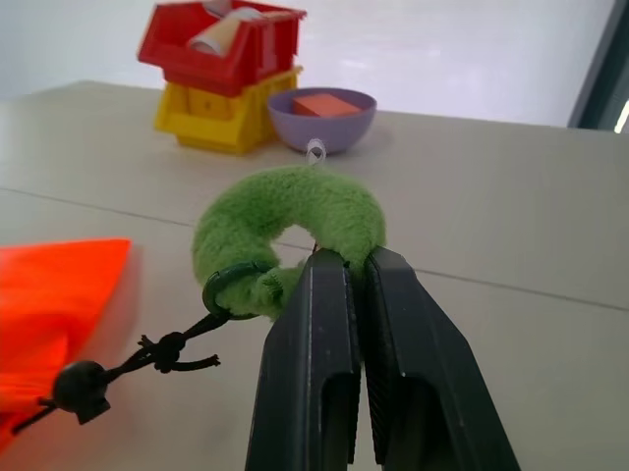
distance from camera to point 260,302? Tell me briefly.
Approximately 9.5 cm.
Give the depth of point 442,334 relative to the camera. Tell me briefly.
6.6 cm.
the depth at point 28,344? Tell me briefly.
About 20.1 cm from the camera.
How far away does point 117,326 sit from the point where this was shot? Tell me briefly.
I'd estimate 24.0 cm.
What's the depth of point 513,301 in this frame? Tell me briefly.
Its depth is about 25.3 cm.
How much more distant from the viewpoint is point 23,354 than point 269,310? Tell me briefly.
It's 10.3 cm deeper.
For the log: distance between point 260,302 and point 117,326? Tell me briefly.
Looks like 18.5 cm.
